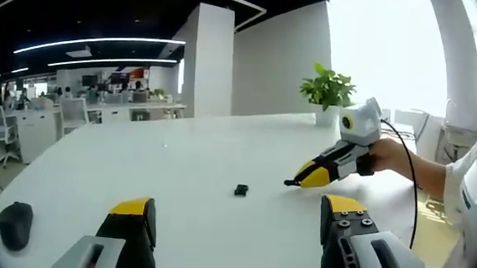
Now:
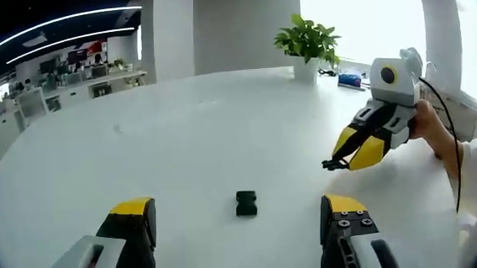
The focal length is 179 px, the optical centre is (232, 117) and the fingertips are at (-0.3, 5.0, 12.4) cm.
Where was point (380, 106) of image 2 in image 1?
[344, 145]
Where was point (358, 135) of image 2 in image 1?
[314, 166]
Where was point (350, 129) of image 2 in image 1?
[311, 162]
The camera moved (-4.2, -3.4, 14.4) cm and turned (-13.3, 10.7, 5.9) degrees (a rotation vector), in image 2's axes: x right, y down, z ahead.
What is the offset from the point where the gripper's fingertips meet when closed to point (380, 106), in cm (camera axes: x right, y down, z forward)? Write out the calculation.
Same point in image 1: (344, 145)
Lens distortion: too large to triangulate
Depth by eye ≈ 16.6 cm
Right of the camera ≈ 18.5 cm
Down from the camera ≈ -1.4 cm
From the fingertips = (right, down, depth) − fingertips = (18.5, -1.4, 16.6) − (-0.3, 5.0, 12.4) = (18.8, -6.4, 4.2) cm
Between the fingers? no
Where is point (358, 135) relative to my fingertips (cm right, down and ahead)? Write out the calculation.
Same point in image 1: (314, 166)
Lens distortion: too large to triangulate
Depth by eye ≈ 16.3 cm
Right of the camera ≈ 14.0 cm
Down from the camera ≈ 2.0 cm
From the fingertips = (right, down, depth) − fingertips = (14.0, 2.0, 16.3) − (-0.3, 5.0, 12.4) = (14.3, -3.0, 3.9) cm
Between the fingers? no
